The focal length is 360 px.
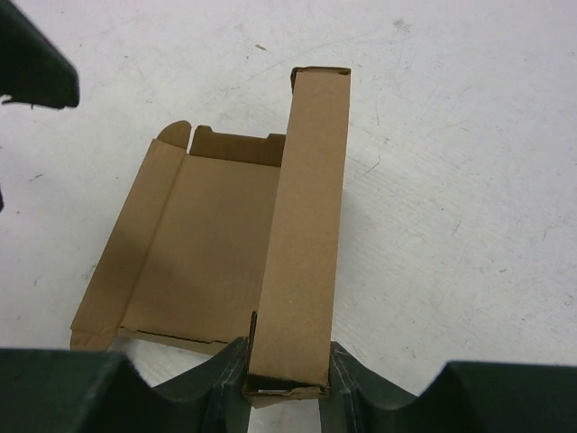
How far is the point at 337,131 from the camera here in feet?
0.463

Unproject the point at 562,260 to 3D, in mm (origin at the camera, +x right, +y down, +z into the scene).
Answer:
(162, 26, 206)

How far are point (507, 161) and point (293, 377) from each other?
0.222 meters

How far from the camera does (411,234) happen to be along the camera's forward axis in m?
0.221

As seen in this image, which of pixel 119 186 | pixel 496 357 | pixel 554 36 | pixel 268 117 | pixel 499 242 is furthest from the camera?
pixel 554 36

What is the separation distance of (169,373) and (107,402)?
0.570ft

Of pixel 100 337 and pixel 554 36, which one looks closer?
pixel 100 337

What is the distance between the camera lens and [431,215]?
8.91 inches

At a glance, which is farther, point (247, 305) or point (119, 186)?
point (119, 186)

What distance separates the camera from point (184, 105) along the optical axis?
0.940ft

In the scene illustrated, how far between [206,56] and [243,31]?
1.79 inches

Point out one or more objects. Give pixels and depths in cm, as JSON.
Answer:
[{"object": "folded-up side wall", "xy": [302, 216], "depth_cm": 12.3}]

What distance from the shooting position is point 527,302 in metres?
0.196

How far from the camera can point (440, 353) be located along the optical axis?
0.187m

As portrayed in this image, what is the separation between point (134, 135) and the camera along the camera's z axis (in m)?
0.275

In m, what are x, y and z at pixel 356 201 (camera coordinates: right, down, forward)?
(0.046, -0.009, 0.235)

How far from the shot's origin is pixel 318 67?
0.155m

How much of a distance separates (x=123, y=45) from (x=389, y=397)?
0.368m
